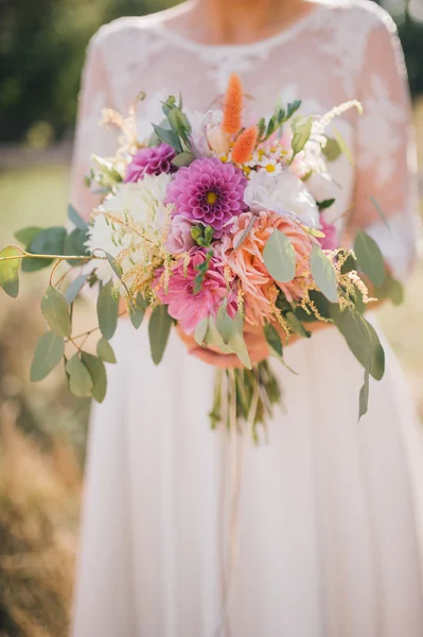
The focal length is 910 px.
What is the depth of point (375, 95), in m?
1.41
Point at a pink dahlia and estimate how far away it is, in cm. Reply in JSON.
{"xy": [187, 295], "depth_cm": 105.9}
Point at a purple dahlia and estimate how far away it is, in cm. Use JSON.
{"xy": [208, 192], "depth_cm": 105.1}
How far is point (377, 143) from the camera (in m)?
1.42
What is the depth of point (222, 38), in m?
1.50
